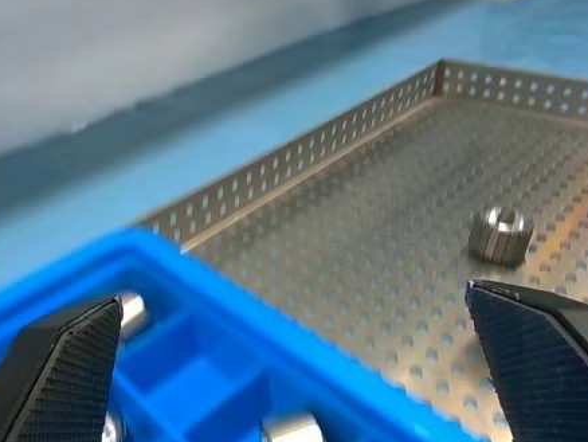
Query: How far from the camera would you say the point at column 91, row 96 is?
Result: roughly 59.8 cm
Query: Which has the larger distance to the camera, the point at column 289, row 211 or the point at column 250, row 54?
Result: the point at column 250, row 54
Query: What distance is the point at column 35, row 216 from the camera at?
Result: roughly 42.6 cm
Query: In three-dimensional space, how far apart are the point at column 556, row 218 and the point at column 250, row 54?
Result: roughly 49.2 cm
